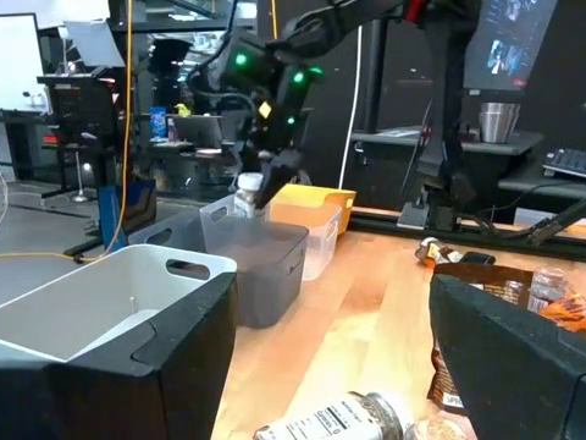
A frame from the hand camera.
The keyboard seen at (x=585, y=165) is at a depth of 990 mm.
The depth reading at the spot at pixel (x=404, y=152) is 1125 mm.
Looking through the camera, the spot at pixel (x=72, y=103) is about 2236 mm away.
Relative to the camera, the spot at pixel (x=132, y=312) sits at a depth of 450 mm.
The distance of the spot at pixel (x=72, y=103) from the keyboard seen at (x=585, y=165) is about 2408 mm.
